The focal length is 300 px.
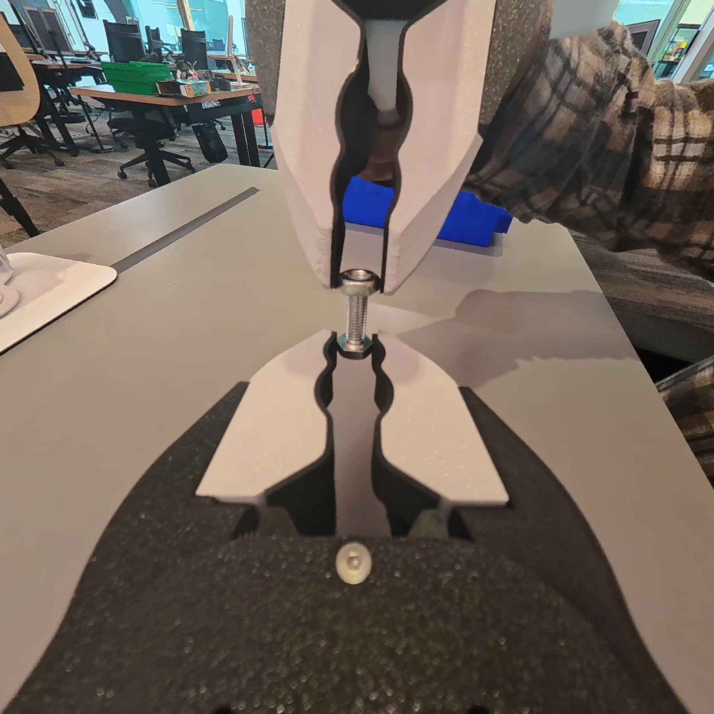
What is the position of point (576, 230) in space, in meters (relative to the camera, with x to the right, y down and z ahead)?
(0.204, -0.118, 0.278)

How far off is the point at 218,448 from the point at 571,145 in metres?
0.274

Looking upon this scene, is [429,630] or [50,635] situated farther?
[50,635]

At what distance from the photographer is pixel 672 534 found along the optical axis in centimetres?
18.4

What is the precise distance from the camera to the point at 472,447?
0.075m

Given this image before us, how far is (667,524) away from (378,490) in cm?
23.1

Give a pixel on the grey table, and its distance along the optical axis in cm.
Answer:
[174, 347], 27.8 cm

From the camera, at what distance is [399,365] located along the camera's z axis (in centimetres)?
10.4

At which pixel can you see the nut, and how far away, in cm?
(357, 280), 10.5 cm

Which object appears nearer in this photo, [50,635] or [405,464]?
[405,464]

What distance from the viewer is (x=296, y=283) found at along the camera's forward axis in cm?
36.5

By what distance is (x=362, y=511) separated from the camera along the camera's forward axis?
7.30 inches

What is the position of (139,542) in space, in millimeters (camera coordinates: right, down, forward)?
(-40, 34, 55)

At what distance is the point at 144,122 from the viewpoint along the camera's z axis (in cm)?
190.5

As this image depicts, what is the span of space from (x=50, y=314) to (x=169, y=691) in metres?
0.391

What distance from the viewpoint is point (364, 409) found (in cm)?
23.9

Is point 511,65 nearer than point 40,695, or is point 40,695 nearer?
point 40,695

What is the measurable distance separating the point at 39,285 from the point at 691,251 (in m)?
0.641

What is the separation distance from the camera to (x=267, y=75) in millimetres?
100
